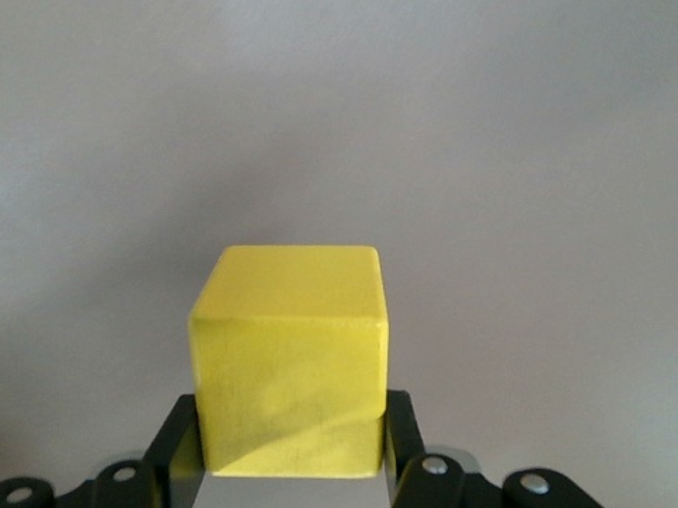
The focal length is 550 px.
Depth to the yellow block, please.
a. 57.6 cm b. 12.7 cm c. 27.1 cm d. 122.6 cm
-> b.
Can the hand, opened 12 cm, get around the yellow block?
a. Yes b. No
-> a.
